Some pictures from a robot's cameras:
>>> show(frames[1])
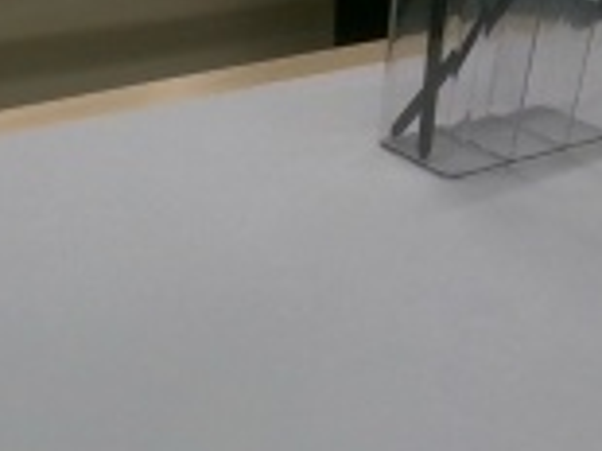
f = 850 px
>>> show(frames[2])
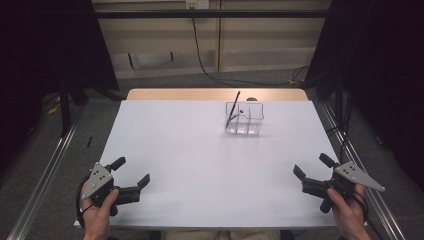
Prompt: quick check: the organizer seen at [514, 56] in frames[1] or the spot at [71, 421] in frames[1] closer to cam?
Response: the spot at [71, 421] in frames[1]

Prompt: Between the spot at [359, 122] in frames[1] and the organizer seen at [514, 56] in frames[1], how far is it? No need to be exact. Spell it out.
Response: eleven centimetres

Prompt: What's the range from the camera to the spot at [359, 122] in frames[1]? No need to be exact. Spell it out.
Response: forty-nine centimetres

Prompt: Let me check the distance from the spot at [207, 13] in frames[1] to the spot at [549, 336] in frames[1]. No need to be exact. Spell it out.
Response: one hundred fifty-nine centimetres

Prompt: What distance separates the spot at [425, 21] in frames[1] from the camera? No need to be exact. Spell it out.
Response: forty-two centimetres

